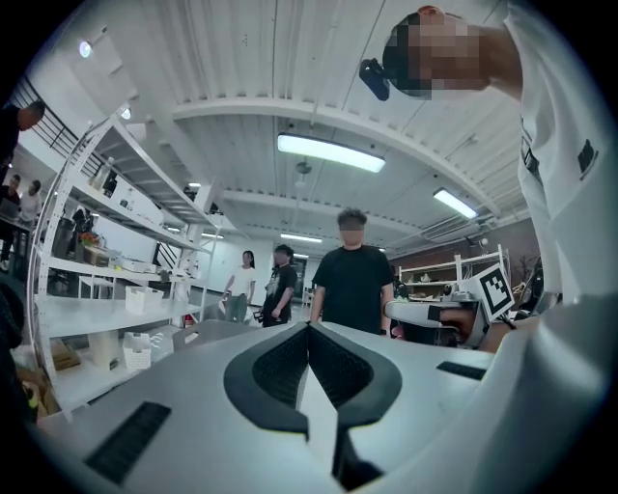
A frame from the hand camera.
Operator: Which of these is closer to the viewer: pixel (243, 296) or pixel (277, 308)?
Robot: Pixel (277, 308).
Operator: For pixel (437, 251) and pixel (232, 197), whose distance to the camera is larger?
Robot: Pixel (437, 251).
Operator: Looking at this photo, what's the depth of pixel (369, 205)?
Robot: 3.07m.
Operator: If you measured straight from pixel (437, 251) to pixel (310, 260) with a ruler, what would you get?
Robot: 4.31m.
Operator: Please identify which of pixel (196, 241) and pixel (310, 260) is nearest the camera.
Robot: Pixel (196, 241).
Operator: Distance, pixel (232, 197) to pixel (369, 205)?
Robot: 3.10m.
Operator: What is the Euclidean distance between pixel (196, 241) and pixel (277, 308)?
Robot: 1.95m.
